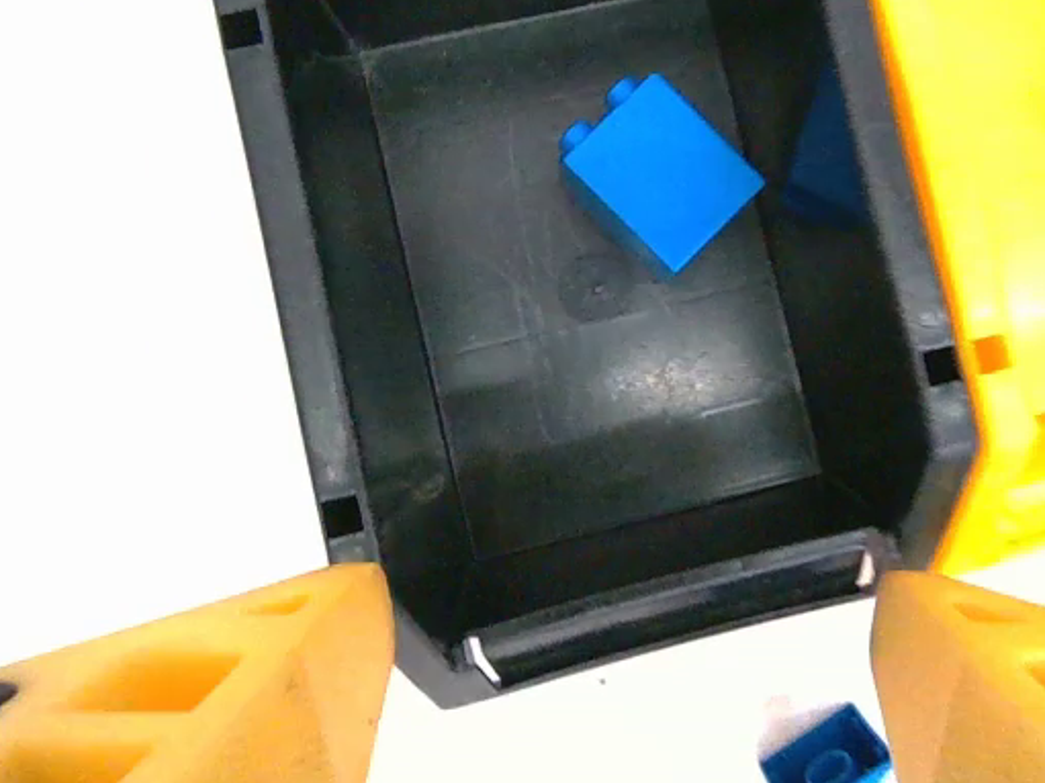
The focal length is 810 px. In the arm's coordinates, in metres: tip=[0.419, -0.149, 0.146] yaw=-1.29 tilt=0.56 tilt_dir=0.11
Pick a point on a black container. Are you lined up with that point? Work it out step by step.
Black container: at (592, 461)
Where the gripper would land: (583, 484)
Gap right in the image ≈ 0.002 m
Gap up in the image ≈ 0.007 m
Image right, in the arm's axes = (cos(yaw), sin(yaw)) = (cos(-1.29), sin(-1.29)) = (0.277, -0.961)
Image up, in the arm's axes = (-sin(yaw), cos(yaw)) = (0.961, 0.277)
Move = gap right · image right + gap up · image up = 0.002 · (0.277, -0.961) + 0.007 · (0.961, 0.277) = (0.007, 0.000) m
Target = tip + move = (0.419, -0.149) + (0.007, 0.000) = (0.426, -0.149) m
Length of the move = √(0.007² + 0.000²) = 0.007 m
Lined up (within 0.02 m)? 0.007 < 0.02, so yes
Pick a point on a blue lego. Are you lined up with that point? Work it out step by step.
Blue lego: at (661, 180)
Where the gripper would land: (583, 484)
Gap right in the image ≈ 0.017 m
Gap up in the image ≈ 0.075 m
Image right, in the arm's axes = (cos(yaw), sin(yaw)) = (cos(-1.29), sin(-1.29)) = (0.277, -0.961)
Image up, in the arm's axes = (-sin(yaw), cos(yaw)) = (0.961, 0.277)
Move = gap right · image right + gap up · image up = 0.017 · (0.277, -0.961) + 0.075 · (0.961, 0.277) = (0.077, 0.004) m
Target = tip + move = (0.419, -0.149) + (0.077, 0.004) = (0.496, -0.145) m
Length of the move = √(0.077² + 0.004²) = 0.077 m
Lined up (within 0.02 m)? 0.077 ≥ 0.02, so no
